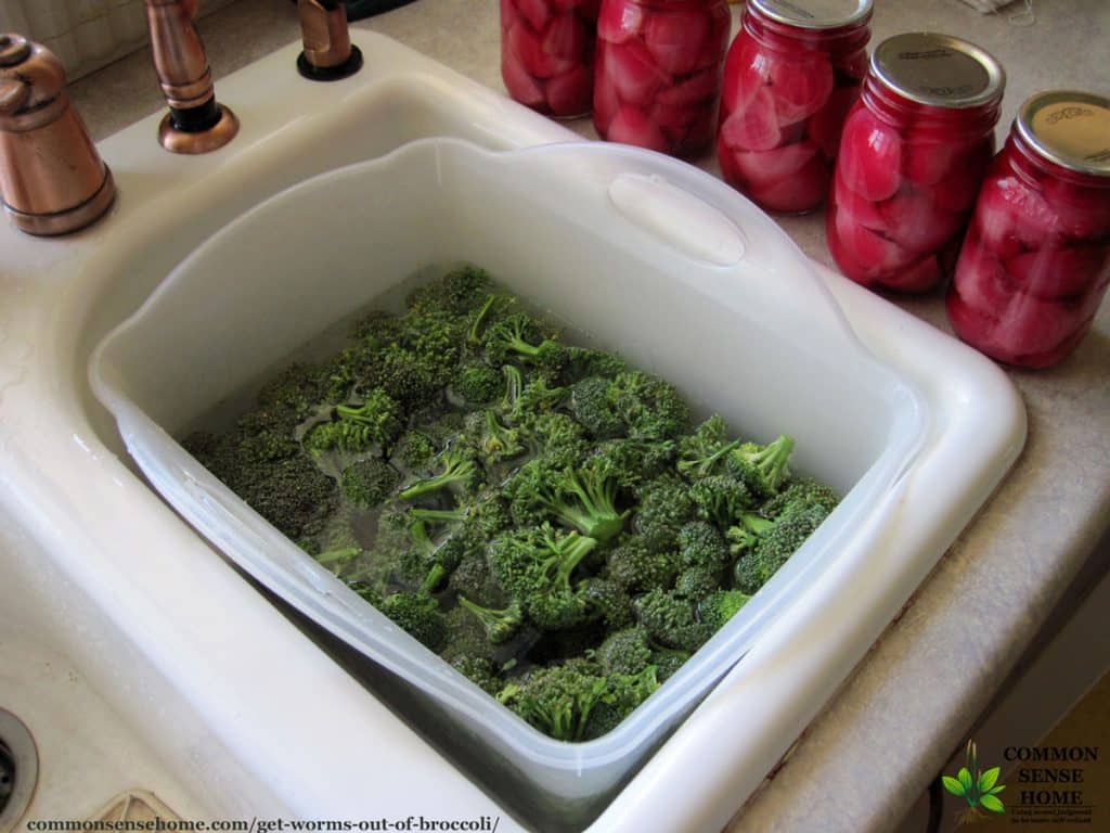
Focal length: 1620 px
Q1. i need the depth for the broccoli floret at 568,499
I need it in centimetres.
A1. 89 centimetres from the camera.

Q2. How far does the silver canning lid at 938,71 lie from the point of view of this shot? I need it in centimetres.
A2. About 81 centimetres.

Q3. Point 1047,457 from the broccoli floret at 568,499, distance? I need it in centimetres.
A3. Close to 25 centimetres.

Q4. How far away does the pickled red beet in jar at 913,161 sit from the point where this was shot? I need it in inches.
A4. 32 inches.

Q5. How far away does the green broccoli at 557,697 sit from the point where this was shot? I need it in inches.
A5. I'd estimate 31 inches.

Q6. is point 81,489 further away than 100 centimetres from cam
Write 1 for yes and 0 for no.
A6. 0

